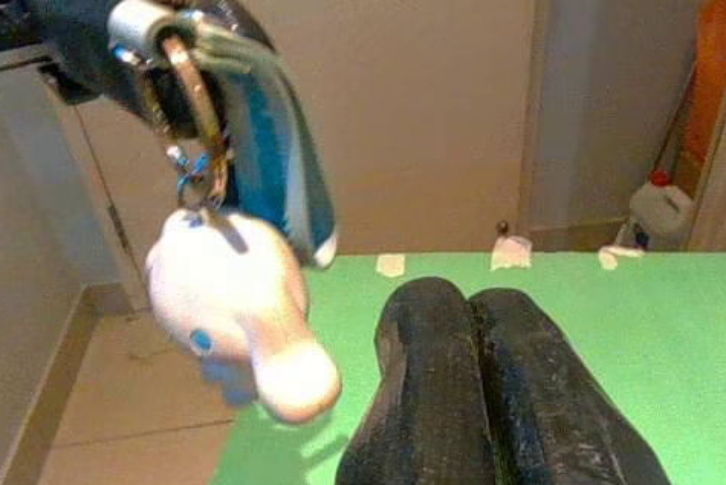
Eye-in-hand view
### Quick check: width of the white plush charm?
roughly 3.0 cm

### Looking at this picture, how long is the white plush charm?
roughly 4.2 cm

